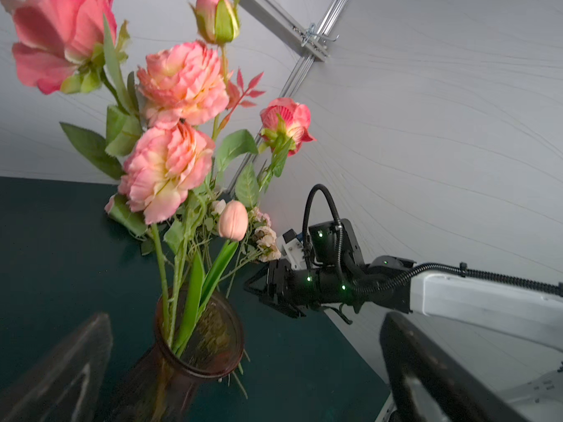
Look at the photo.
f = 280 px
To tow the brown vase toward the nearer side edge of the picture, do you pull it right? No.
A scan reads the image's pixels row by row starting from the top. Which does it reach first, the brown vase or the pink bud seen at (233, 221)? The pink bud.
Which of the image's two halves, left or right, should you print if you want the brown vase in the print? Left.
